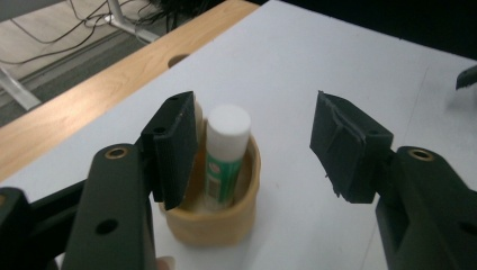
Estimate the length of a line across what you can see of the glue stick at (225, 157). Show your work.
Physical size ≈ 2.2 cm
Opposite edges: (206, 157), (242, 157)
Size in pixels = 242 − 206 = 36 px
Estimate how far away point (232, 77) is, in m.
0.330
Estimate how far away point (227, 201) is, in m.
0.177
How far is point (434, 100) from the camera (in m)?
0.314
